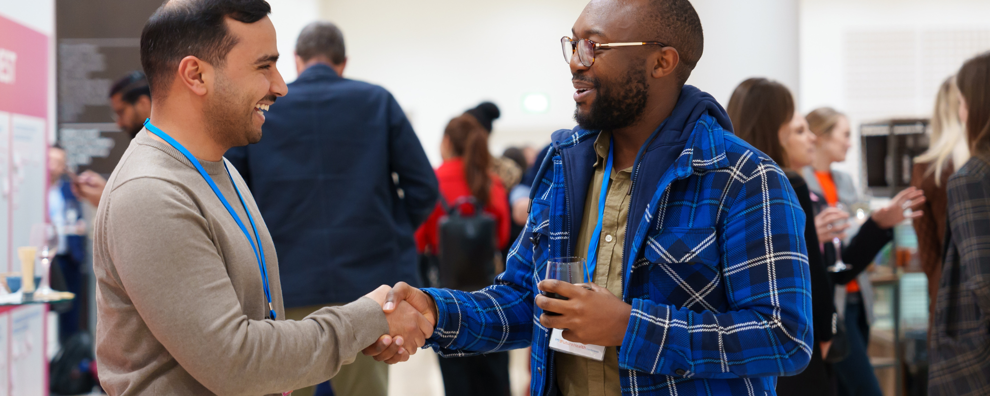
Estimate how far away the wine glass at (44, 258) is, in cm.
290.2
